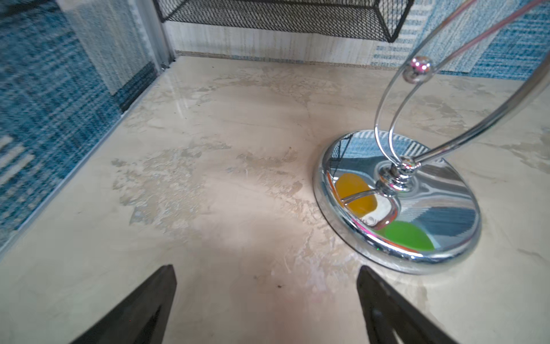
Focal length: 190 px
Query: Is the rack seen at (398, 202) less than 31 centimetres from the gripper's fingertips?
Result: Yes.
